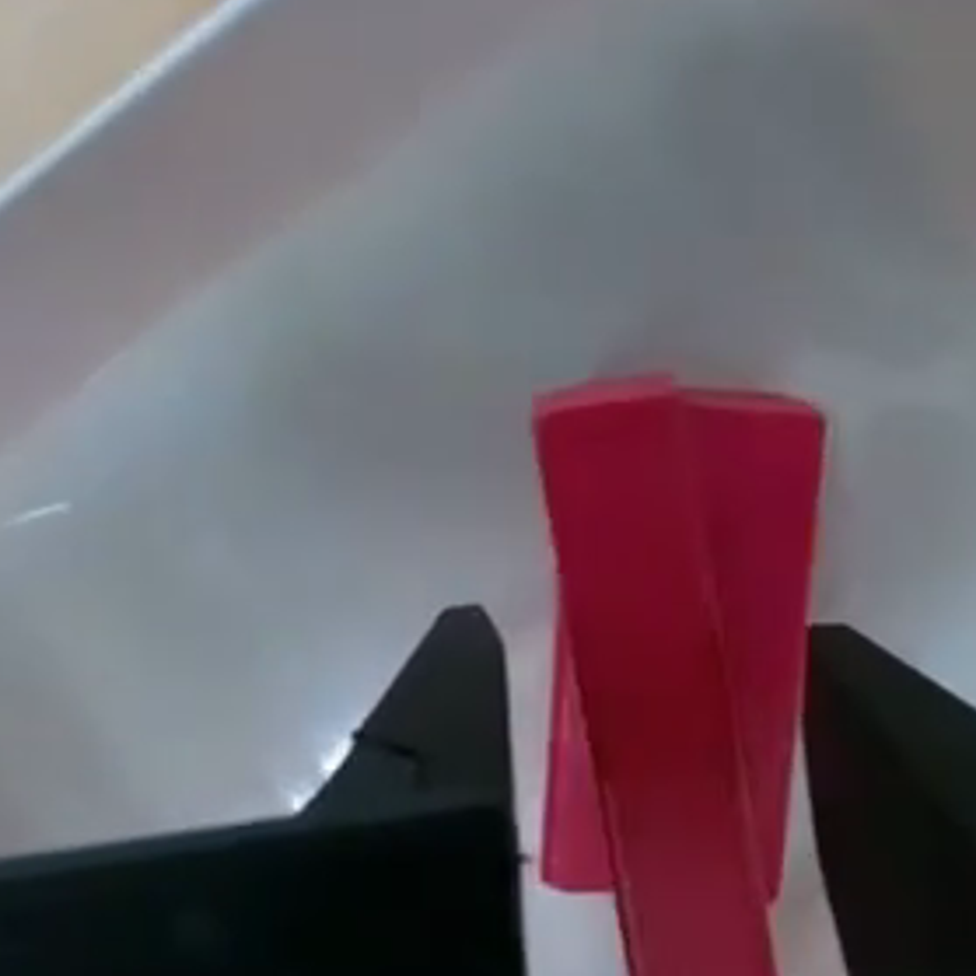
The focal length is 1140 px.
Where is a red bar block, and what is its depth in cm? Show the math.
Pixel: (617, 428)
Edges: (598, 758), (736, 737)
Size in the image = √((736 - 598)² + (758 - 737)²) = 140 px
Actual size ≈ 1.4 cm
Distance = focal length · actual size / size in the image = 1140 · 1.4 / 140 = 11.4 cm
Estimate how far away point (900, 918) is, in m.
0.084
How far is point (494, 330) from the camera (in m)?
0.157
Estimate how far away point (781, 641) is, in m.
0.129
